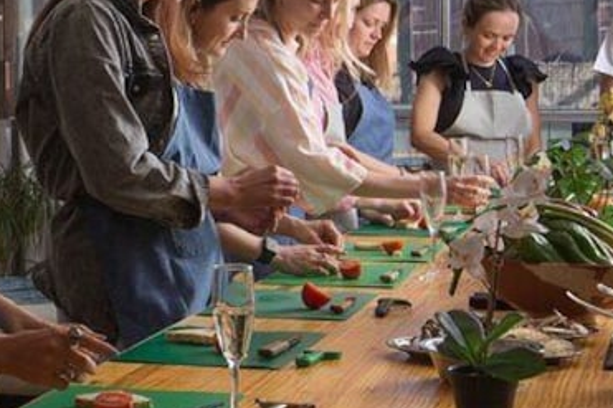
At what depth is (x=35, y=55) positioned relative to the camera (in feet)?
11.3

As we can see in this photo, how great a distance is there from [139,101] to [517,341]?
115 centimetres

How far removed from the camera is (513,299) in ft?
10.5

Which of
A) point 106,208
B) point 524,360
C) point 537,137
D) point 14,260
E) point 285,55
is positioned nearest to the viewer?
point 524,360

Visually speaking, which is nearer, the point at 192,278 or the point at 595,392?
the point at 595,392

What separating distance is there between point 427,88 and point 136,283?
381 cm

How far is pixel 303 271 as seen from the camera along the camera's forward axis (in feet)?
12.3

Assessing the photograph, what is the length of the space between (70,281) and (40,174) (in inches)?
9.3

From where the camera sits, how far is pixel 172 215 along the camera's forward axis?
340cm

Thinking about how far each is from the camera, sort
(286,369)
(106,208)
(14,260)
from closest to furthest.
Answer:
(286,369), (106,208), (14,260)

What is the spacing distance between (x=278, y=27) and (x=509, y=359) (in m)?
2.53

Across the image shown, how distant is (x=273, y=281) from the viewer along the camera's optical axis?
3676mm

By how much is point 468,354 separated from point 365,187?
8.46ft

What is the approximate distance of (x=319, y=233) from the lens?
4.00 meters

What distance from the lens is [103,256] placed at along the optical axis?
351 cm

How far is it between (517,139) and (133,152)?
3.75 feet

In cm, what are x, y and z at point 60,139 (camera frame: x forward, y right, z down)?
(346, -50, -13)

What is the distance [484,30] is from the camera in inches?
284

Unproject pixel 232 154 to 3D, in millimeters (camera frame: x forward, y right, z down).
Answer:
(4483, -194, -129)

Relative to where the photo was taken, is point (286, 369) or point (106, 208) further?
point (106, 208)

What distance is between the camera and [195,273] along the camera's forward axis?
363cm

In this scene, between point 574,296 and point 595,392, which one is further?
point 574,296

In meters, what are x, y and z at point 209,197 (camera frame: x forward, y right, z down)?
(3.47, -0.20, -0.01)
